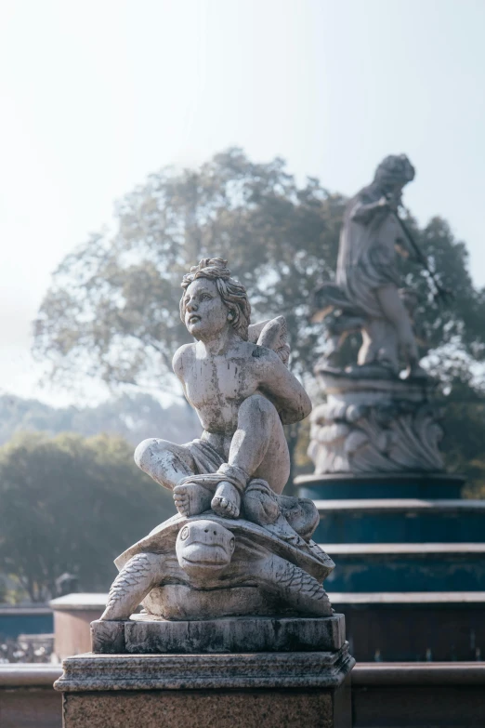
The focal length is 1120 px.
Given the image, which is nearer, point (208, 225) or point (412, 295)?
point (412, 295)

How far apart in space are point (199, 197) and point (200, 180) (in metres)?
0.48

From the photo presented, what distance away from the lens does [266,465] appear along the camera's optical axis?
19.5ft

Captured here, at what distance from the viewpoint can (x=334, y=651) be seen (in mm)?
5133

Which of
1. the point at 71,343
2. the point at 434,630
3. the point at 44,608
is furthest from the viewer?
the point at 71,343

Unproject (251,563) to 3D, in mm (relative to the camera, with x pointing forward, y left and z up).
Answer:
(5309, -42, -946)

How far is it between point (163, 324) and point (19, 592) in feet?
42.8

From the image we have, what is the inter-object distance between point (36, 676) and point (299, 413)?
2.38 metres

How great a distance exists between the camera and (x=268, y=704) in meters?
4.90

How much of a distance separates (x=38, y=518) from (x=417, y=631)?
24610 millimetres

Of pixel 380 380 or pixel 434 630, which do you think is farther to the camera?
pixel 380 380

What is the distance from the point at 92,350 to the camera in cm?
3073

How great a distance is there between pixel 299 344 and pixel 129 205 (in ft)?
21.4

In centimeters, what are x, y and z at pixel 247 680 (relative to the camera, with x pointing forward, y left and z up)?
(488, -2, -137)

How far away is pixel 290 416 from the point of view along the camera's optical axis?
243 inches

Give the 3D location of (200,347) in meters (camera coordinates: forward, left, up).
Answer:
(6.05, 0.23, 0.09)

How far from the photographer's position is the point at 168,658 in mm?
4957

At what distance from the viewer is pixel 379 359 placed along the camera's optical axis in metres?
16.0

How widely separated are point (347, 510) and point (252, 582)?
881 centimetres

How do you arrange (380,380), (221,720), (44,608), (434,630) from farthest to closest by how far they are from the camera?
(44,608), (380,380), (434,630), (221,720)

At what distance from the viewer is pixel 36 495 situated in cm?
3475

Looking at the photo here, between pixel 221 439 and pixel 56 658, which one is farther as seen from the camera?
pixel 56 658

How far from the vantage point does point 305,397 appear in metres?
6.11
